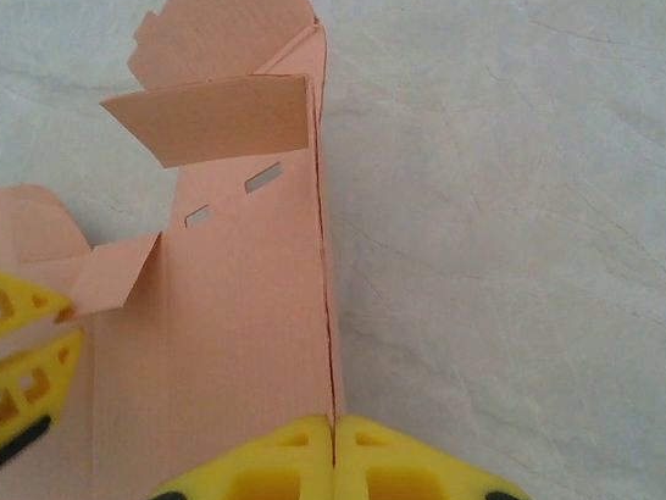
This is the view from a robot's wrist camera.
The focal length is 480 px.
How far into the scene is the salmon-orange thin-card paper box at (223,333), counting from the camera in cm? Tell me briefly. Its depth is about 16.8 centimeters.
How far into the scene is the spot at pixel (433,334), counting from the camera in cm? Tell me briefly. Its depth is about 20.5 centimeters.
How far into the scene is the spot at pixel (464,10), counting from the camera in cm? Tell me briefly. Its depth is about 26.0 centimeters.
